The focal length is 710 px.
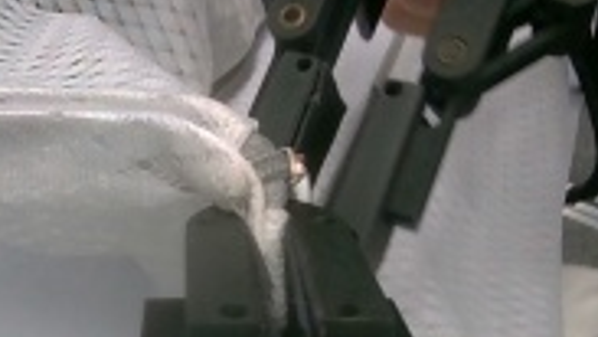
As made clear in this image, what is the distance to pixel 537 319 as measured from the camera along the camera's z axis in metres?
0.227

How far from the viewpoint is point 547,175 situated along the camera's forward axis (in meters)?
0.277

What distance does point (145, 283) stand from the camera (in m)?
0.199

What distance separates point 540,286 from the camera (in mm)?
237

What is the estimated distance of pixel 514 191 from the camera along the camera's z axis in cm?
26.6

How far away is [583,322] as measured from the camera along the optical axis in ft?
1.139

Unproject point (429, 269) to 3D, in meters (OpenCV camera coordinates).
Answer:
(0.040, 0.032, 0.230)

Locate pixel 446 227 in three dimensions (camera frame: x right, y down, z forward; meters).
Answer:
(0.048, 0.020, 0.245)

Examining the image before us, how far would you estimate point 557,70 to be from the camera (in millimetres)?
328

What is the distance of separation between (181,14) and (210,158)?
15.8 cm

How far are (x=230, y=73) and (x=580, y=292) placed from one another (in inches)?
8.13

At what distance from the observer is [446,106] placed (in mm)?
147

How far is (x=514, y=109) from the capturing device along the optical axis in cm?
29.9

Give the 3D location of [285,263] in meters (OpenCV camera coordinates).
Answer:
(-0.002, 0.013, 0.094)
